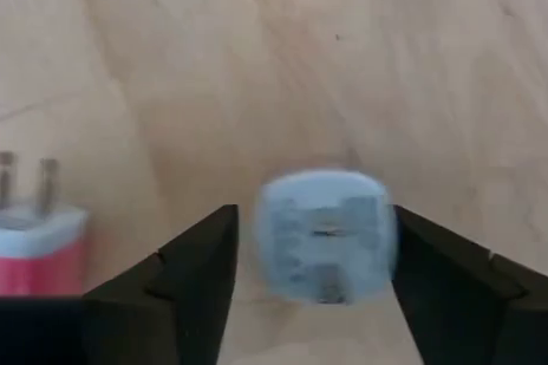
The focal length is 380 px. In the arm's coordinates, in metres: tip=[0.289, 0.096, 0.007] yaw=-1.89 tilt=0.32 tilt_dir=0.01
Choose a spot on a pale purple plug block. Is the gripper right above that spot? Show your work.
Pale purple plug block: pixel (320, 234)
Where the gripper would land: (310, 219)
Gap right in the image ≈ 0.003 m
Gap up in the image ≈ 0.002 m
Image right, in the arm's axes = (cos(yaw), sin(yaw)) = (cos(-1.89), sin(-1.89)) = (-0.314, -0.949)
Image up, in the arm's axes = (-sin(yaw), cos(yaw)) = (0.949, -0.314)
Move = gap right × image right + gap up × image up = 0.003 × (-0.314, -0.949) + 0.002 × (0.949, -0.314) = (0.001, -0.003) m
New position = tip + move = (0.289, 0.096) + (0.001, -0.003) = (0.290, 0.093) m
Length of the move = √(0.001² + (-0.003)²) = 0.003 m
Lined up (within 0.02 m)? 0.003 < 0.02, so yes
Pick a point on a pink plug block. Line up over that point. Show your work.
Pink plug block: pixel (11, 249)
Where the gripper would land: (310, 219)
Gap right in the image ≈ -0.072 m
Gap up in the image ≈ -0.004 m
Image right, in the arm's axes = (cos(yaw), sin(yaw)) = (cos(-1.89), sin(-1.89)) = (-0.314, -0.949)
Image up, in the arm's axes = (-sin(yaw), cos(yaw)) = (0.949, -0.314)
Move = gap right × image right + gap up × image up = -0.072 × (-0.314, -0.949) + (-0.004) × (0.949, -0.314) = (0.019, 0.070) m
New position = tip + move = (0.289, 0.096) + (0.019, 0.070) = (0.308, 0.166) m
Length of the move = √(0.019² + 0.070²) = 0.073 m
Lined up before moving (within 0.02 m)? 0.073 ≥ 0.02, so no
